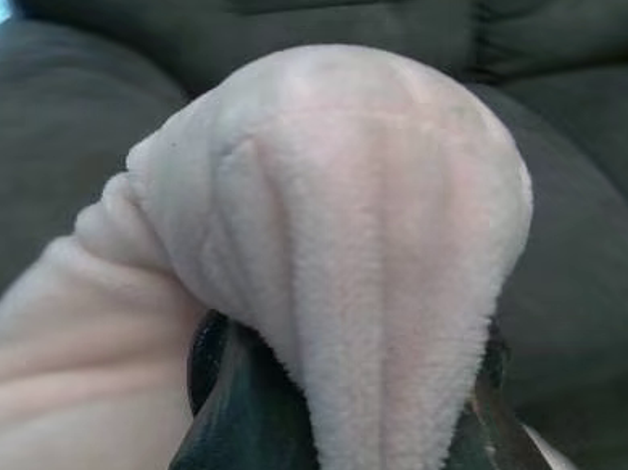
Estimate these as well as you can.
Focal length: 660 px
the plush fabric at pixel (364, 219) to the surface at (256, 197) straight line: 1 centimeter.
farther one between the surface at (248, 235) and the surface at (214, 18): The surface at (214, 18).
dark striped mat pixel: Not in frame.
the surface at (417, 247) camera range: 6 centimeters.
